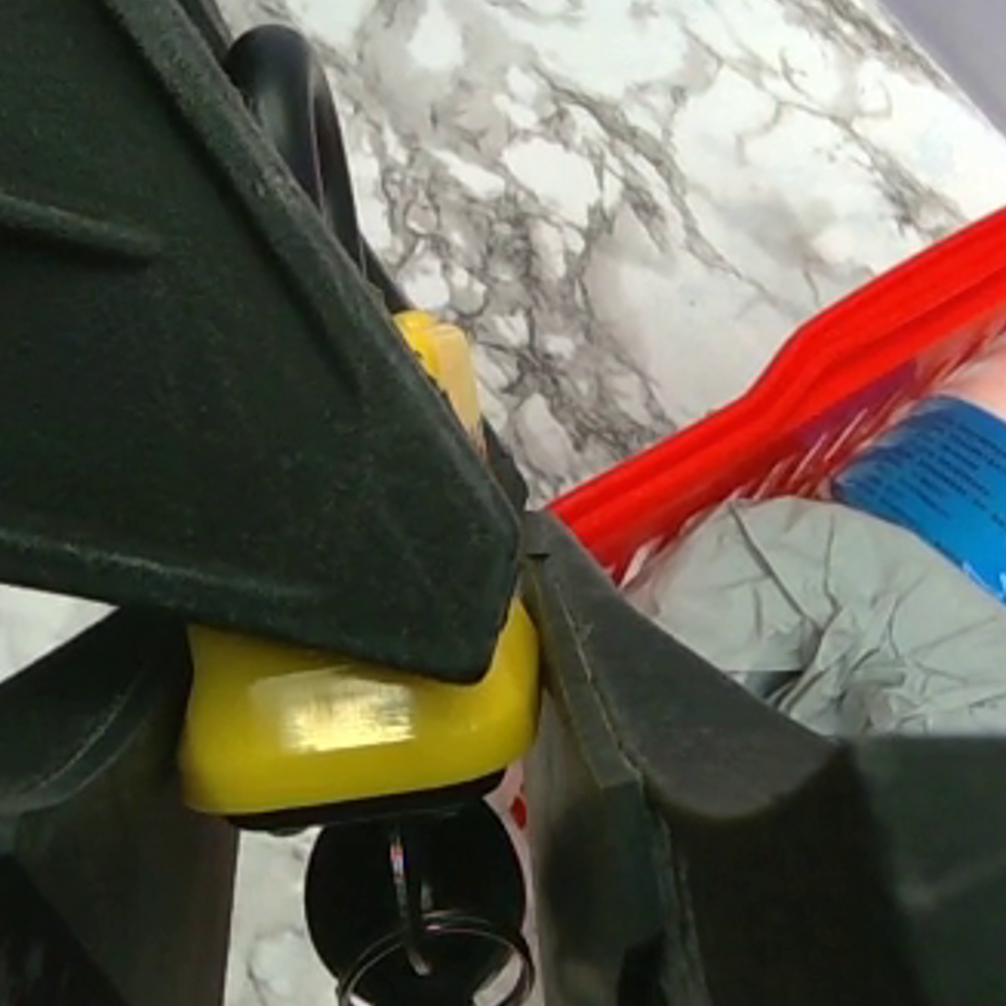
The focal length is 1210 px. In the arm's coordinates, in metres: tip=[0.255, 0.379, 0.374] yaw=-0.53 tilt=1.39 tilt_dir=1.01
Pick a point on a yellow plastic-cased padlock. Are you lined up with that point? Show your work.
Yellow plastic-cased padlock: pixel (293, 730)
Where the gripper would land, going straight down: (277, 891)
Offset right in the image ≈ -0.012 m
Offset up in the image ≈ -0.033 m (measured in the arm's xy plane; from this camera angle, the point appears above the landing spot)
Image right, in the arm's axes = (cos(yaw), sin(yaw)) = (cos(-0.53), sin(-0.53)) = (0.863, -0.506)
Image up, in the arm's axes = (-sin(yaw), cos(yaw)) = (0.506, 0.863)
Move = offset right × image right + offset up × image up = -0.012 × (0.863, -0.506) + (-0.033) × (0.506, 0.863) = (-0.027, -0.022) m
Target = tip + move = (0.255, 0.379) + (-0.027, -0.022) = (0.228, 0.357) m
Distance to move = √((-0.027)² + (-0.022)²) = 0.035 m
Lined up (within 0.02 m)? 0.035 ≥ 0.02, so no
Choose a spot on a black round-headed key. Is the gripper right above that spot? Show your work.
Black round-headed key: pixel (416, 896)
Where the gripper would land, going straight down: (277, 891)
Offset right in the image ≈ 0.002 m
Offset up in the image ≈ -0.043 m
Image right, in the arm's axes = (cos(yaw), sin(yaw)) = (cos(-0.53), sin(-0.53)) = (0.863, -0.506)
Image up, in the arm's axes = (-sin(yaw), cos(yaw)) = (0.506, 0.863)
Move = offset right × image right + offset up × image up = 0.002 × (0.863, -0.506) + (-0.043) × (0.506, 0.863) = (-0.020, -0.038) m
Target = tip + move = (0.255, 0.379) + (-0.020, -0.038) = (0.235, 0.341) m
Distance to move = √((-0.020)² + (-0.038)²) = 0.043 m
Lined up (within 0.02 m)? 0.043 ≥ 0.02, so no
